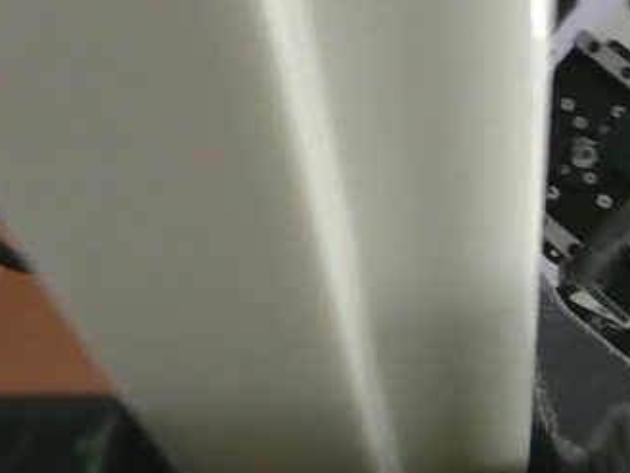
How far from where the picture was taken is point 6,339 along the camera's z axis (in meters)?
0.345

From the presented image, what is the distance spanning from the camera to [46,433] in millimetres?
38

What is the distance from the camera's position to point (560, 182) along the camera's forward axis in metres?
0.353

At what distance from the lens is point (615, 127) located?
345 mm
